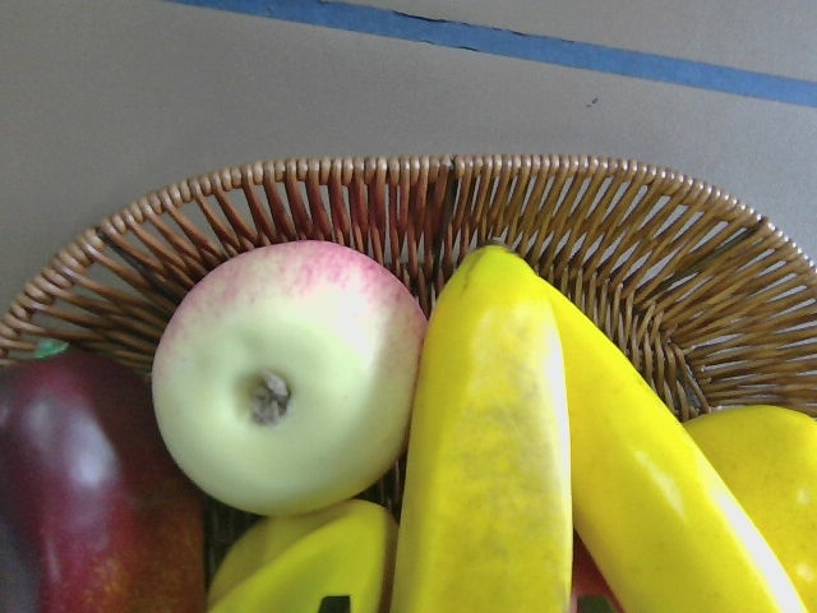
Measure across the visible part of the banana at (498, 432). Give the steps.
Actual size ≈ 3.7 cm
Endpoints: (411, 426), (569, 437)
Size in the image = √((569 − 411)² + (437 − 426)²) = 158 px
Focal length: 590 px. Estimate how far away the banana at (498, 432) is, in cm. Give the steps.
Depth = focal length × actual size ÷ size in the image = 590 × 3.7 ÷ 158 = 13.8 cm
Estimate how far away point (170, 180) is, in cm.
21.8
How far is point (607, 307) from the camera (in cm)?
23.4
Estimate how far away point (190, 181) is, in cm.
17.4
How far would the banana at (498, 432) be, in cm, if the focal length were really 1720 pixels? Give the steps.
Depth = focal length × actual size ÷ size in the image = 1720 × 3.7 ÷ 158 = 40.3 cm
